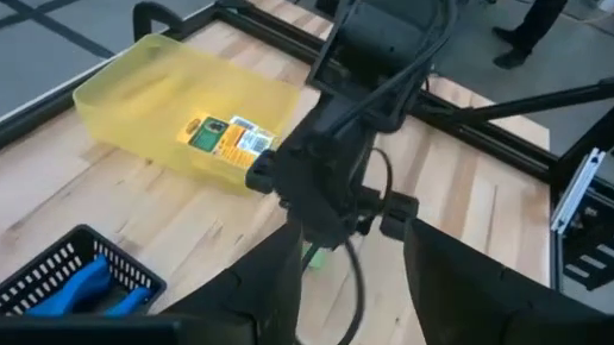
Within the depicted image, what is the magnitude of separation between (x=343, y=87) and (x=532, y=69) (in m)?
3.164

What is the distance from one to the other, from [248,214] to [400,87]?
288 mm

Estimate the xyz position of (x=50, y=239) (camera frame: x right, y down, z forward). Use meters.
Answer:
(-0.279, 0.073, 0.429)

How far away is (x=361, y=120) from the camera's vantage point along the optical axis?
29.1 cm

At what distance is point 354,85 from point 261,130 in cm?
28.3

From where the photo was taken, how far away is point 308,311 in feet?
1.453

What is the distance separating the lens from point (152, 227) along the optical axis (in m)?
0.465

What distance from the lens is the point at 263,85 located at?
24.91 inches

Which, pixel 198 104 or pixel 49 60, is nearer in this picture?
pixel 198 104

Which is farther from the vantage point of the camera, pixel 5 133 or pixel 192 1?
pixel 192 1

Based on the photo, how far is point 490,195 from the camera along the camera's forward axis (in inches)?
25.18

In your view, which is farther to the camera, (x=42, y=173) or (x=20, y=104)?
(x=20, y=104)

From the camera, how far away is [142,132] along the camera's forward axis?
1.611ft

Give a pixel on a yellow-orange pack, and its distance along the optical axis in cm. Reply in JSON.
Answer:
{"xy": [229, 136], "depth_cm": 54.3}

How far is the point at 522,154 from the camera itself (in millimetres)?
710

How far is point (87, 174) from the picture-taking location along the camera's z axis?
0.489 meters

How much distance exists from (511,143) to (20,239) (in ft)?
2.518

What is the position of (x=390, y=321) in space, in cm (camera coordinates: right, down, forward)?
(10.0, 17.8, 45.7)
